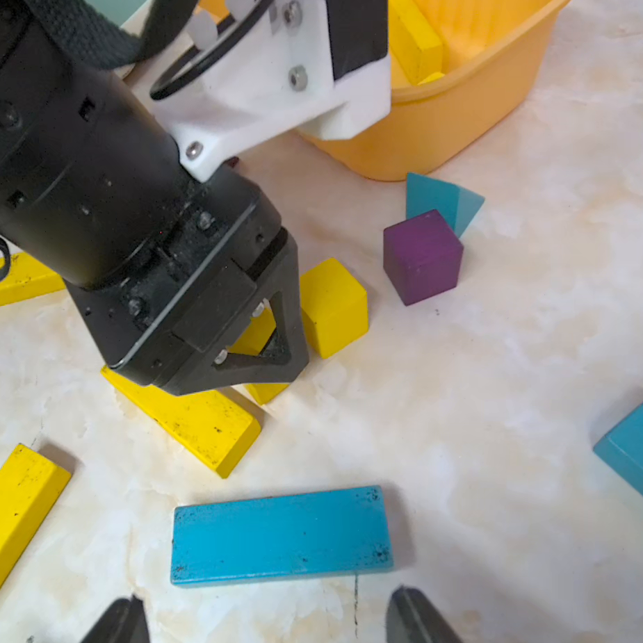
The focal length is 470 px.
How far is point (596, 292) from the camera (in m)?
0.232
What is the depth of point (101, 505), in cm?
23.2
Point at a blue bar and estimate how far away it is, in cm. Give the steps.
Pixel: (304, 534)
Endpoints: (172, 550), (387, 527)
Apparent size = sqrt((387 - 172)^2 + (550 - 527)^2) = 216 px
Actual size: about 8.9 cm
Depth = focal length * actual size / apparent size = 470 * 8.9 / 216 = 19.4 cm
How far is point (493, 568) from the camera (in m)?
0.183
